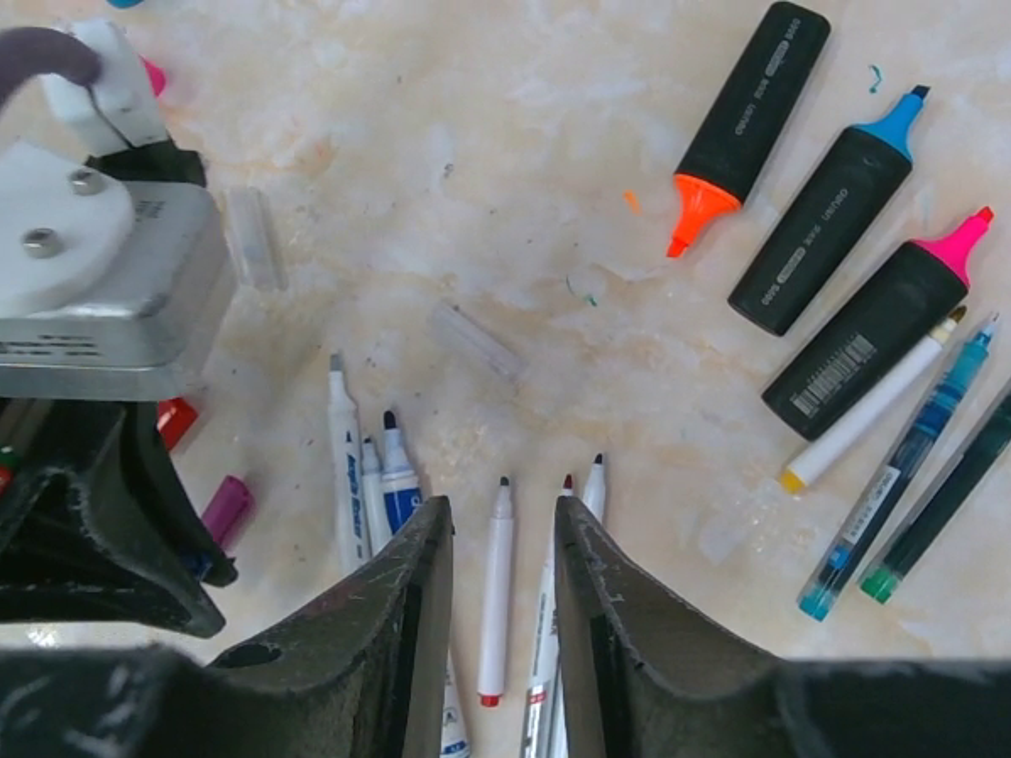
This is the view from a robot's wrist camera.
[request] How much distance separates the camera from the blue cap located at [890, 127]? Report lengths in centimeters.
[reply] 25.4 cm
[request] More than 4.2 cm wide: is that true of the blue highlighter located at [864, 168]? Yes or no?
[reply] no
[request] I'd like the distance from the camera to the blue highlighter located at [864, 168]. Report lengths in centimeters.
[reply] 25.1 cm
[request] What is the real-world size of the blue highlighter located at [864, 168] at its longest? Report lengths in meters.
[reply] 0.100 m
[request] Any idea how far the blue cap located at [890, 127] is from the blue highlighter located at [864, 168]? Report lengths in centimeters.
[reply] 1.9 cm
